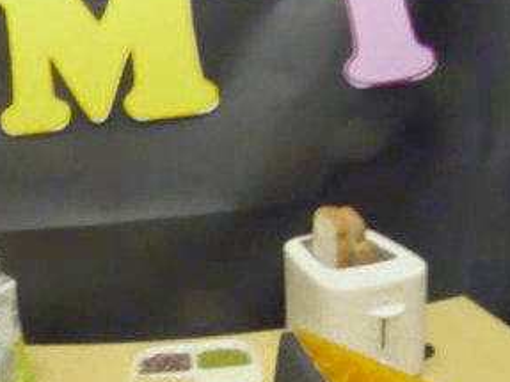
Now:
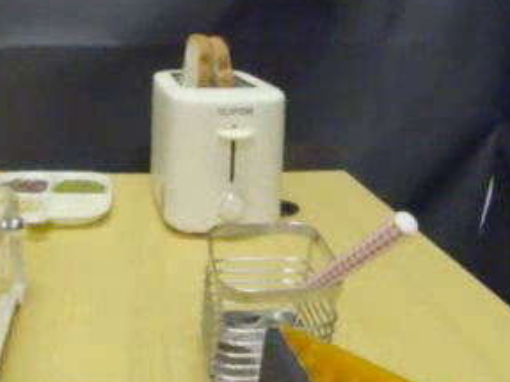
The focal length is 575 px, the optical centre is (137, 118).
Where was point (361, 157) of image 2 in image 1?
[472, 274]
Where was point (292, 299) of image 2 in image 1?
out of view
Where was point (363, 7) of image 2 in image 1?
[459, 131]
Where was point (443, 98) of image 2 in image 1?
out of view
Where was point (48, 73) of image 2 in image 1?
[173, 240]
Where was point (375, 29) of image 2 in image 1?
[476, 152]
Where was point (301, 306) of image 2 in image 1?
out of view
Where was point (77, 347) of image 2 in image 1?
out of view
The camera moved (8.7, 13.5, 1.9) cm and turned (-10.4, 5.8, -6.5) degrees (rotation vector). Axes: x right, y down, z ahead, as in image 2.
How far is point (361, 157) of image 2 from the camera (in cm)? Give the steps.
Same point in image 1: (472, 274)
Lens distortion: too large to triangulate
Estimated depth ≈ 91.6 cm
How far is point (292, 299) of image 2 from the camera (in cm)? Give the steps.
Same point in image 1: out of view, so can't triangulate
Estimated depth ≈ 30.3 cm
